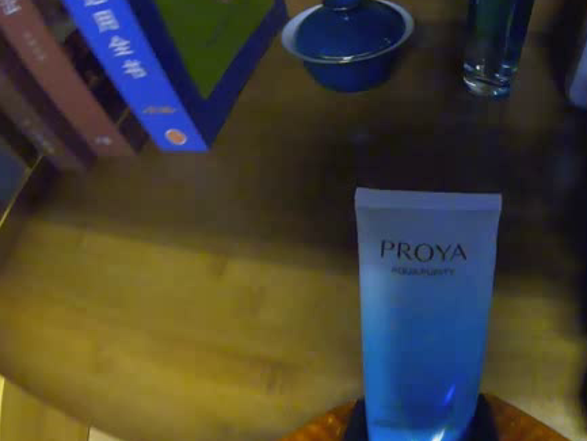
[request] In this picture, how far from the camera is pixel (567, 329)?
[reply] 0.159 m.
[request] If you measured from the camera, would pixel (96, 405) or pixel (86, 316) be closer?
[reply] Pixel (96, 405).
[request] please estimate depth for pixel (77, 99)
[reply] 0.240 m.
